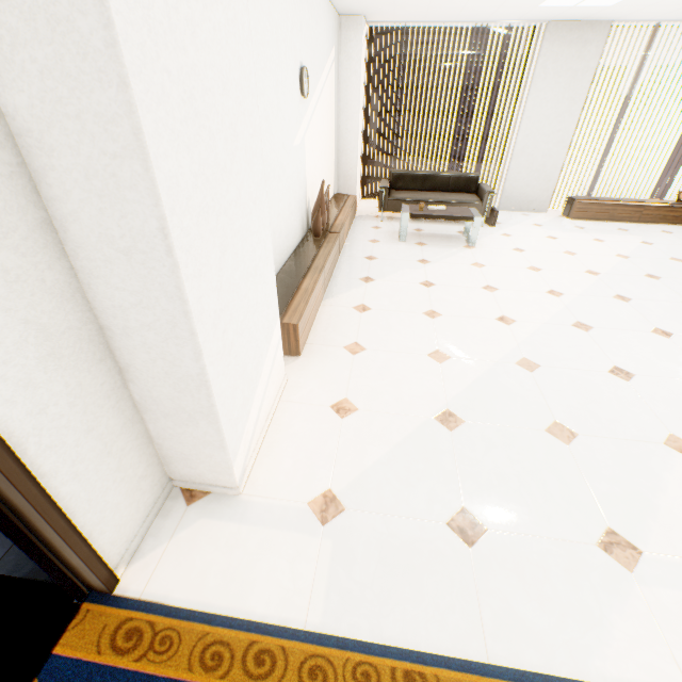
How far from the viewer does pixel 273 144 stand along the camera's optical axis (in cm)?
310

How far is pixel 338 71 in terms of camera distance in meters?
5.96

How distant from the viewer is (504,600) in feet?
5.03

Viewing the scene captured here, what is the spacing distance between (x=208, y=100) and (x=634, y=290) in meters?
5.05

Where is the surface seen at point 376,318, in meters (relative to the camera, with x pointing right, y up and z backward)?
(0.37, 0.24, -3.55)

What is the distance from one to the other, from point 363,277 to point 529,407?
251cm

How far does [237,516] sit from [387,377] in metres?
1.48

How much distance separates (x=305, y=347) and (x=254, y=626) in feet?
6.60

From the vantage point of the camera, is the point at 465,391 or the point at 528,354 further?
the point at 528,354

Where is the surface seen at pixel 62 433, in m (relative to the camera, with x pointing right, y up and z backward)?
(-1.00, -0.33, -1.23)

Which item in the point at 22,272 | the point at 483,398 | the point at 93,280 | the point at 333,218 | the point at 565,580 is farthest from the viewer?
the point at 333,218

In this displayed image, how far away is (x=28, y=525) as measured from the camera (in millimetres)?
1219

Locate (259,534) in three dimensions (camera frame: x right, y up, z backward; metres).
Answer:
(-0.42, -0.99, -1.75)

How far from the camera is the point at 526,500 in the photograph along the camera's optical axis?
6.32ft

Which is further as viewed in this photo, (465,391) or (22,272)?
(465,391)

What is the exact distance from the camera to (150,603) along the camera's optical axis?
150 centimetres

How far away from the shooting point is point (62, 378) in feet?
3.97

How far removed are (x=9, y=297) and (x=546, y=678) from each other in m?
2.31

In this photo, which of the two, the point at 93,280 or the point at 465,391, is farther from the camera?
the point at 465,391

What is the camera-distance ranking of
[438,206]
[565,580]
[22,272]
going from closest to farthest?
[22,272] < [565,580] < [438,206]

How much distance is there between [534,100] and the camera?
6.21 m

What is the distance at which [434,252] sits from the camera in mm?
5180

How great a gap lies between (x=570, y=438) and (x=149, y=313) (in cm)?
259
